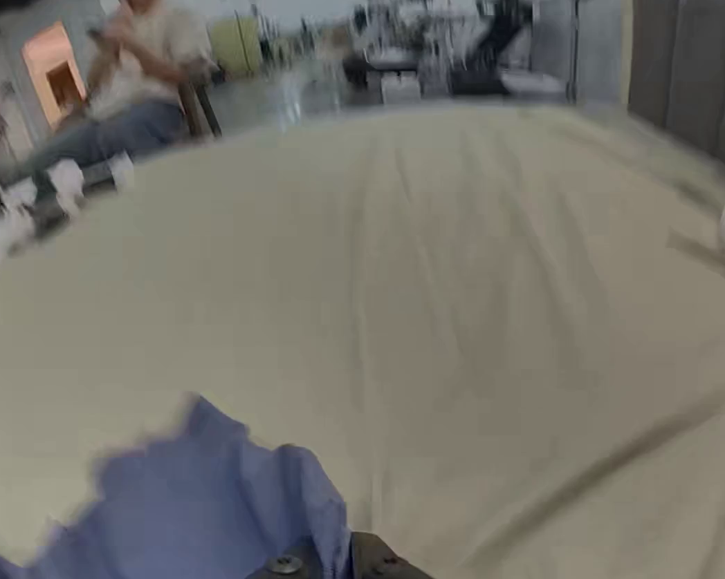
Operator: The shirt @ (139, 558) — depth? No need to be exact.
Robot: 15 cm
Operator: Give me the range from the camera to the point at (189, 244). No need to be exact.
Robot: 46 cm
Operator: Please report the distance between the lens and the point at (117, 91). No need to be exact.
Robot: 116 cm
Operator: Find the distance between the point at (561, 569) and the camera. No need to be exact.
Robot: 14 cm
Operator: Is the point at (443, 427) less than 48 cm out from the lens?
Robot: Yes
